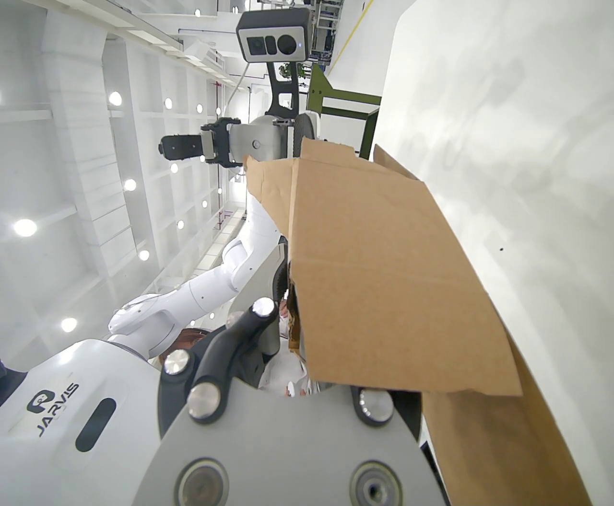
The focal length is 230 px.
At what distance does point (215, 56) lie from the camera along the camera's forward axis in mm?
4977

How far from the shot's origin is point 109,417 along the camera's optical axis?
0.931 ft

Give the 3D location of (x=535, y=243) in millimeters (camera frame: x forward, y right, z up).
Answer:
(175, 192, -3)

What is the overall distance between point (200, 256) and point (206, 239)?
0.496 m

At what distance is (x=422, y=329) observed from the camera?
0.210ft

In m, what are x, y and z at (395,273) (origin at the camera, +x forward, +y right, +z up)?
(0.078, 0.032, -0.011)

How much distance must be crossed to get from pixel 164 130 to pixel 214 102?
2.259 m

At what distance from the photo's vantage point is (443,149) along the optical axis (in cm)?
30.1

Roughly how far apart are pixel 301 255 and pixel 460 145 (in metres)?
0.300

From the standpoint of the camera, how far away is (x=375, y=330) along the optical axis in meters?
0.062

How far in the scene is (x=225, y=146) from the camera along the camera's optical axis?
23.5 centimetres

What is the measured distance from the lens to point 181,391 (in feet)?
0.206

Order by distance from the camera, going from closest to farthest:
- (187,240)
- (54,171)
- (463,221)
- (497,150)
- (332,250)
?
1. (332,250)
2. (497,150)
3. (463,221)
4. (54,171)
5. (187,240)

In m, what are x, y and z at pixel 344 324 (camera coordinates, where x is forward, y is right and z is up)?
(0.062, 0.011, -0.023)

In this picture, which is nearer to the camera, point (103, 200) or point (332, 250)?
point (332, 250)

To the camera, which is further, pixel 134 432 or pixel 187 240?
pixel 187 240

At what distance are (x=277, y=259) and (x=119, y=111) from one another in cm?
546.5

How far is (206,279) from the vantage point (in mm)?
499

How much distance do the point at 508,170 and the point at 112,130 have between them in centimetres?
559.3

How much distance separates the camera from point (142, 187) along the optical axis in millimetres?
4305

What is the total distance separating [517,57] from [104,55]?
5.870 meters

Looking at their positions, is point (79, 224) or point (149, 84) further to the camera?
point (149, 84)

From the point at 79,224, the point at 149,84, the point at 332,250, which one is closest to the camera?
the point at 332,250
